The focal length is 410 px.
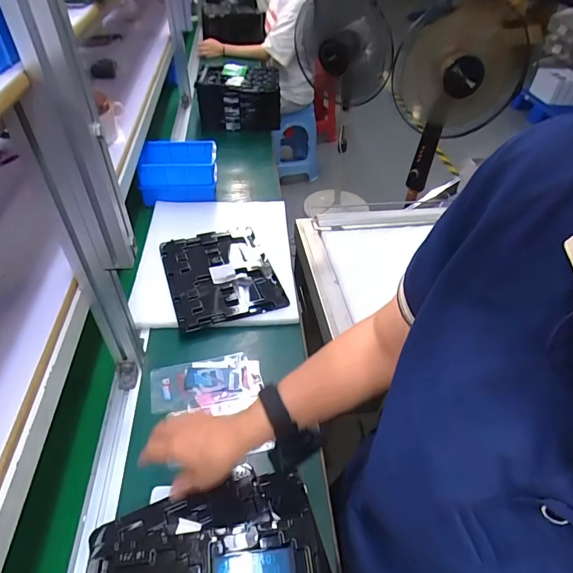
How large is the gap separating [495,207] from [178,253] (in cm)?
75.7

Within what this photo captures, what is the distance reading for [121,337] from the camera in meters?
0.663

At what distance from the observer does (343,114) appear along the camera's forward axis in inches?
73.65

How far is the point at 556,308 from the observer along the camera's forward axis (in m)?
0.222

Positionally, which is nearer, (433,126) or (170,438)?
(170,438)

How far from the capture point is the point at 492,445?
23.4 centimetres

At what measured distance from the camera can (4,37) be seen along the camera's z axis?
1.174 feet

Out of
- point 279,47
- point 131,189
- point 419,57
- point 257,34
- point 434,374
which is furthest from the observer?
point 257,34

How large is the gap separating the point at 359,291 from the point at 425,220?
267 mm

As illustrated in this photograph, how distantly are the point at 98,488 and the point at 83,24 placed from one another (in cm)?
68.9

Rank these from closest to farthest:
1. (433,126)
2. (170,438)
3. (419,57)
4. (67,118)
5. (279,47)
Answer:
(67,118) → (170,438) → (419,57) → (433,126) → (279,47)

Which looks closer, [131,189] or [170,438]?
[170,438]

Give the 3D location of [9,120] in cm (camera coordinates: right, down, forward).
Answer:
(-27.3, -16.3, 40.1)

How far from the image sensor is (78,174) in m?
0.461

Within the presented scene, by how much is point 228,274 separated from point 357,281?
0.372 metres

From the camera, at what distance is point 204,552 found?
1.638 ft

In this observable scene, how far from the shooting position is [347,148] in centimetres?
210.6

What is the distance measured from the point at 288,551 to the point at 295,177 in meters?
2.302

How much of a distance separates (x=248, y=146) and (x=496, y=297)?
126.8 centimetres

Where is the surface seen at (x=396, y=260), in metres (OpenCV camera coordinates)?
(0.294, -0.070, 1.092)

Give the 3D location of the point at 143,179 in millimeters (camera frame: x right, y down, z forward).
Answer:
(-359, -268, 1022)

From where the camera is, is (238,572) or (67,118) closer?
(67,118)

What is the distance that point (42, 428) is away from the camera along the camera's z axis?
0.554 meters
